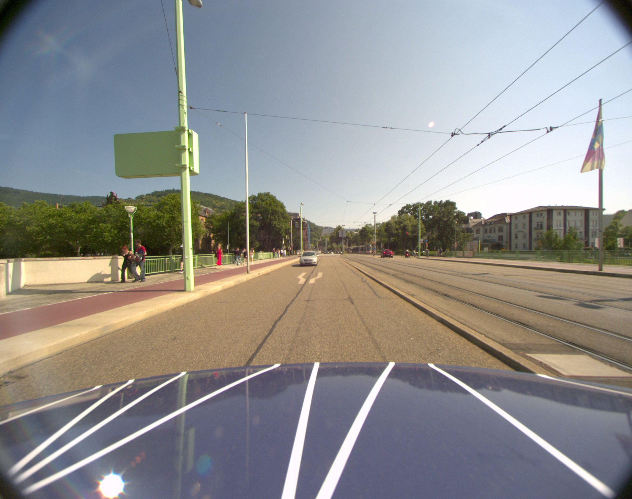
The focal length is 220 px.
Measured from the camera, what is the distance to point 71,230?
4664cm

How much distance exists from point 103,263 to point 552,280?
2105cm

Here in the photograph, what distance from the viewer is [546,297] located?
6.88m

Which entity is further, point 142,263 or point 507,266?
point 507,266

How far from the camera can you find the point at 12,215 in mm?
43638

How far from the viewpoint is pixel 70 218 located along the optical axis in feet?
149

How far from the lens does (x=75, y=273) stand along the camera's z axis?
911cm

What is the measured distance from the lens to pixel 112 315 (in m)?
5.38

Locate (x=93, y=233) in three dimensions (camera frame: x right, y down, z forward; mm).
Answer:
(-42968, -3619, 42667)

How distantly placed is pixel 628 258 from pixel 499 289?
53.0ft

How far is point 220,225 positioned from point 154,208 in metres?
19.9

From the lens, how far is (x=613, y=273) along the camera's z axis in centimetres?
1267

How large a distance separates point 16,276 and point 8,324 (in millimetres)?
5022

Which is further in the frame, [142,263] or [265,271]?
[265,271]

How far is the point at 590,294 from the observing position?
7106 millimetres

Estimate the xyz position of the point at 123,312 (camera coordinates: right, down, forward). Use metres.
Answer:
(-4.88, 1.52, 5.58)

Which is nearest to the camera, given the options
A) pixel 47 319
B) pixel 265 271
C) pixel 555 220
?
pixel 47 319

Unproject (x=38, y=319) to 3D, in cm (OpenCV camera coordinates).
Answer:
(-625, 152, 498)

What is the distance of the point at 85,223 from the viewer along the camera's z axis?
152ft

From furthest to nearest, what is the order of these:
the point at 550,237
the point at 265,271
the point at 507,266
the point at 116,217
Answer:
the point at 550,237 → the point at 116,217 → the point at 507,266 → the point at 265,271

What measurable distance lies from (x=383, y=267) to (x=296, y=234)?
61.8m

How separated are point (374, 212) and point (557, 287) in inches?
2379

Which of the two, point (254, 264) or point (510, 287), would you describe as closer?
point (510, 287)
